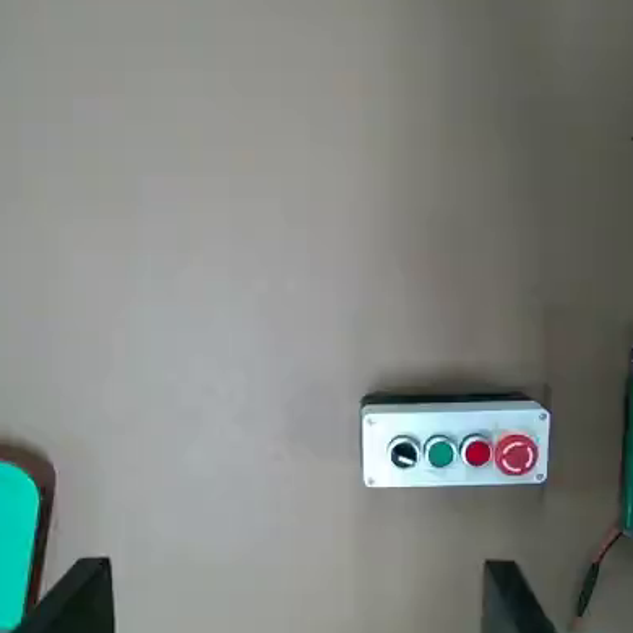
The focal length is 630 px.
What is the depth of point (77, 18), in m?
0.570
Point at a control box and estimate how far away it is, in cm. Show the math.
Location: (489, 442)
Opposite edges: (361, 443), (547, 441)
Size in the image = sqrt((547 - 361)^2 + (443 - 441)^2) = 186 px
True size ≈ 17.0 cm
Distance from the camera = focal length * true size / size in the image = 630 * 17.0 / 186 = 57.6 cm
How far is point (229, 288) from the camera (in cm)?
61.6
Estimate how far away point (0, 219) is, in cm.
60.4
